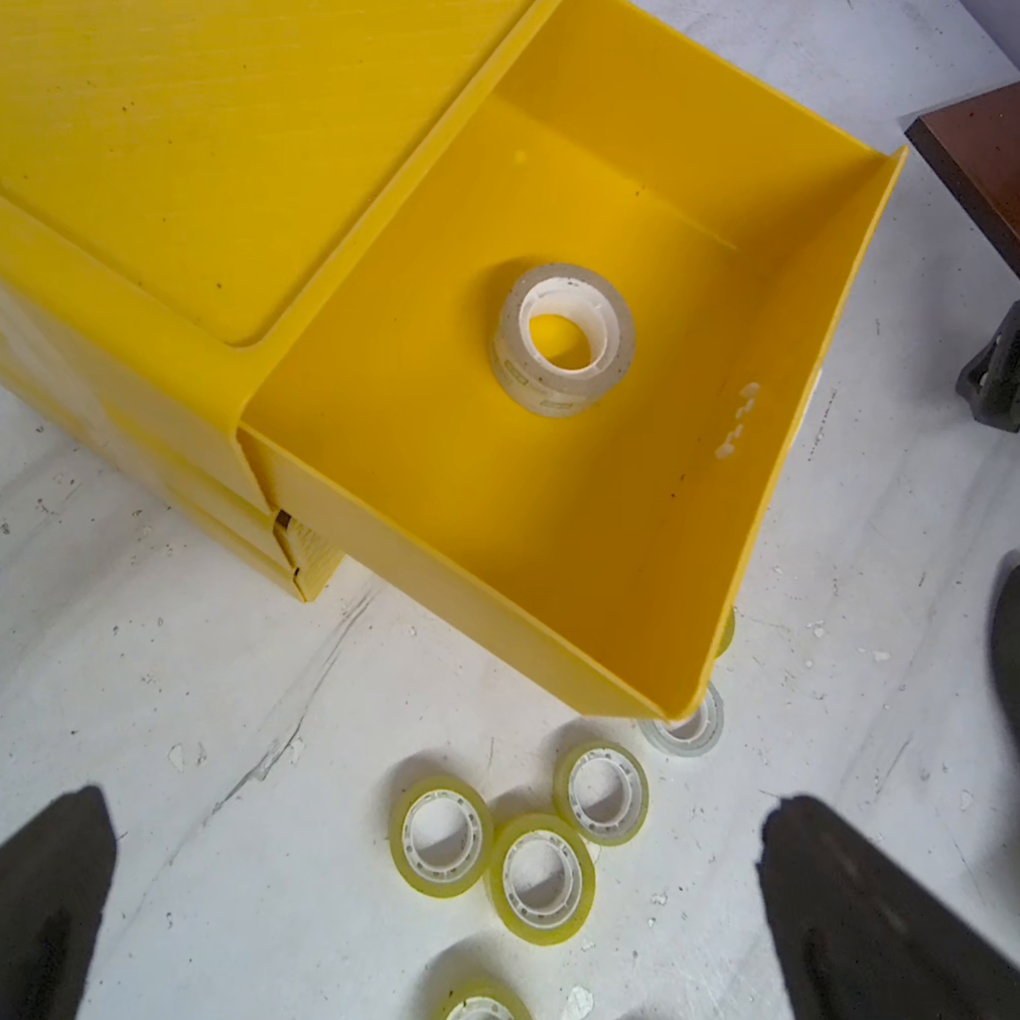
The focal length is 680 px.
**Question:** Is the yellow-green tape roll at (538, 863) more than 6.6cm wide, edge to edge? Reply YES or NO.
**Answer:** NO

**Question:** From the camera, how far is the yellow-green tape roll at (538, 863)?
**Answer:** 31.9cm

